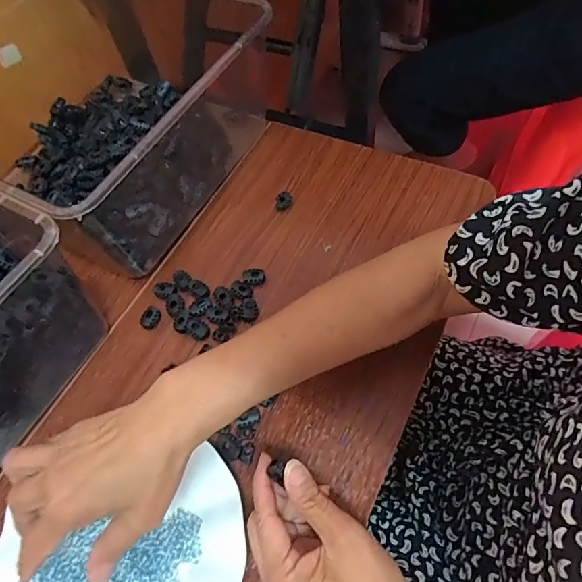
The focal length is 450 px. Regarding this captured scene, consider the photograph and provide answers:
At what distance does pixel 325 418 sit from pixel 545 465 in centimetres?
16.9

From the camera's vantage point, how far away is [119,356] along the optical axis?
429 mm

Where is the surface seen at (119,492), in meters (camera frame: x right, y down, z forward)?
(-0.106, 0.124, 0.275)

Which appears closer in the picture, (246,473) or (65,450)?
(65,450)

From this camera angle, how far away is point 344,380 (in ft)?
1.292

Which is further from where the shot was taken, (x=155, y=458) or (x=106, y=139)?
(x=106, y=139)

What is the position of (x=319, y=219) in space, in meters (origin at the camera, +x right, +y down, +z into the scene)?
(0.030, -0.078, 0.483)

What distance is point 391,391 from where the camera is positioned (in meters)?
0.388

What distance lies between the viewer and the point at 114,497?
0.901 ft

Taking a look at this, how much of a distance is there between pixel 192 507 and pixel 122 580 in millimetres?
65

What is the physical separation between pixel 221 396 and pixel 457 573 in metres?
0.272

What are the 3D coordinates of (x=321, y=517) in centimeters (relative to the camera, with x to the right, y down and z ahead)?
(2.0, 14.6, 28.7)

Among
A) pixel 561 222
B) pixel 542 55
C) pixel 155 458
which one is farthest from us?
pixel 542 55

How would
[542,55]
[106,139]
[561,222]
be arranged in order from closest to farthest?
[561,222] → [106,139] → [542,55]

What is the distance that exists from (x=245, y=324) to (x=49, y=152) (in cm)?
33.4

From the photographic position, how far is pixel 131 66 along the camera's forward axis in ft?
2.070

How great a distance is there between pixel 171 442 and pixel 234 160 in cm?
34.3

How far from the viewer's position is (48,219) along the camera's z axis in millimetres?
326

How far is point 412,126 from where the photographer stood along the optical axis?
74.4 cm

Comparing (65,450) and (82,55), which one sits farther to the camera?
(82,55)

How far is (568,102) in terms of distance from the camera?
2.074ft

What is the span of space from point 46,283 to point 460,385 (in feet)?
1.350

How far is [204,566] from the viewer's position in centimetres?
32.0
